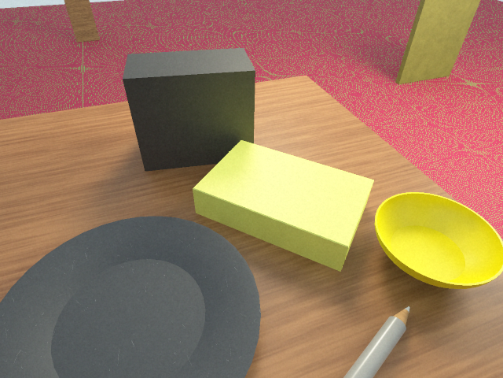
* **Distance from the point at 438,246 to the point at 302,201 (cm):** 13.3
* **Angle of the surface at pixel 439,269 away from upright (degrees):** 90
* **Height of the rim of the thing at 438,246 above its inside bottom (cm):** 2.6
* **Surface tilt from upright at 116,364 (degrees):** 90
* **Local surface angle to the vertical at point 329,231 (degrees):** 90
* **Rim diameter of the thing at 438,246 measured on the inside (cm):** 10.1
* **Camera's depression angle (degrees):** 41
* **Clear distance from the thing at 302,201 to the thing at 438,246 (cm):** 1.2
